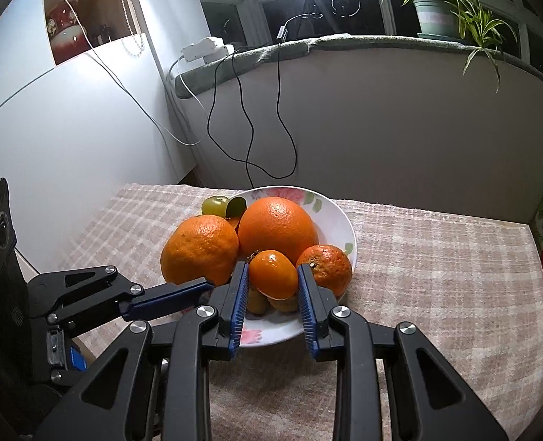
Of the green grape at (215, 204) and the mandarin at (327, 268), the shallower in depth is the mandarin.
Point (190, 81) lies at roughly 50.0 cm from the camera.
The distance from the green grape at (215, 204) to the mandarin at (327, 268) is 13.7 cm.
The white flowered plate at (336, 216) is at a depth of 20.5 cm.
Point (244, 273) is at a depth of 10.9 cm.
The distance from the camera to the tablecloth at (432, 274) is 16.3 cm.
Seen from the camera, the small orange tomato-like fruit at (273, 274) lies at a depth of 10.9 cm.
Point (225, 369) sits 15.1 cm from the camera.
